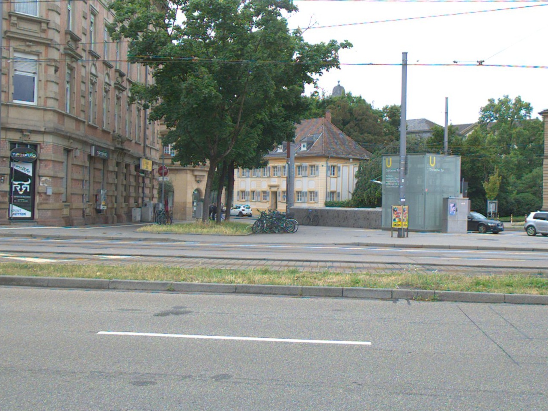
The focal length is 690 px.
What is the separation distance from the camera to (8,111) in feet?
94.4

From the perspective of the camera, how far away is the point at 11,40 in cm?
2882

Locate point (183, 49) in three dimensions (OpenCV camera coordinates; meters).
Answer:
(-3.72, -6.13, 28.56)

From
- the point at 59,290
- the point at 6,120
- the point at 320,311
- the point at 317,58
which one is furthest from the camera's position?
the point at 317,58

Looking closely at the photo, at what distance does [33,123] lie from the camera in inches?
1159

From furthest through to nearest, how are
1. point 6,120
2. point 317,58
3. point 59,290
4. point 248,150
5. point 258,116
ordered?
point 248,150
point 258,116
point 317,58
point 6,120
point 59,290

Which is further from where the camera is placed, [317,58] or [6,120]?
[317,58]

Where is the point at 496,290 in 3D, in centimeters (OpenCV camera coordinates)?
(334, 122, 1034)

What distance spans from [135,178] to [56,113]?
15.6 metres

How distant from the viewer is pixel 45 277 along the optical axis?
439 inches

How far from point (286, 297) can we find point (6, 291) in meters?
4.27

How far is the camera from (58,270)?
40.1 ft

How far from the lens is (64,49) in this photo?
3143 centimetres

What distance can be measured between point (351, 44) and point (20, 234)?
55.3ft

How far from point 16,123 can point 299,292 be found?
22.1 meters

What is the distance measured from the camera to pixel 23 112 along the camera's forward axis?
29226 mm

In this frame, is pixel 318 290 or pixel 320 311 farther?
pixel 318 290

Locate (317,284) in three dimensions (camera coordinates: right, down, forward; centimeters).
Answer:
(66, 115, 1057)

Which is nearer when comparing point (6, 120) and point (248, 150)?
point (6, 120)

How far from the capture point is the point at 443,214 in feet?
125

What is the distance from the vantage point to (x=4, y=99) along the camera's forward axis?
94.2 ft

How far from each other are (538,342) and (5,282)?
7.97m

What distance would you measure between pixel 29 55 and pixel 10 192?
18.5ft
